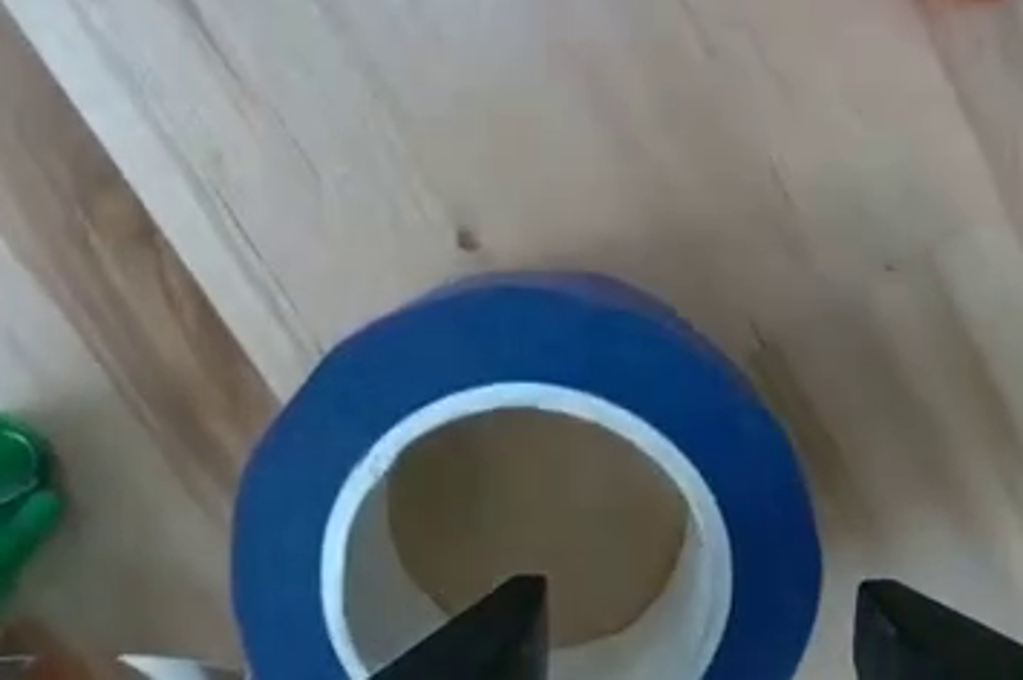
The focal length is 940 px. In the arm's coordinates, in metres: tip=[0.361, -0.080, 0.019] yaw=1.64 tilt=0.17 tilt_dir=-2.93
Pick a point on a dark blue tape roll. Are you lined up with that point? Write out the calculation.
Dark blue tape roll: at (759, 554)
Spot straight below the gripper: (723, 637)
Gap right in the image ≈ 0.003 m
Gap up in the image ≈ 0.013 m
Image right, in the arm's axes = (cos(yaw), sin(yaw)) = (cos(1.64), sin(1.64)) = (-0.069, 0.998)
Image up, in the arm's axes = (-sin(yaw), cos(yaw)) = (-0.998, -0.069)
Move = gap right × image right + gap up × image up = 0.003 × (-0.069, 0.998) + 0.013 × (-0.998, -0.069) = (-0.013, 0.002) m
Goal = tip + move = (0.361, -0.080) + (-0.013, 0.002) = (0.348, -0.078) m
Distance to move = √((-0.013)² + 0.002²) = 0.013 m
Lined up (within 0.02 m)? 0.013 < 0.02, so yes
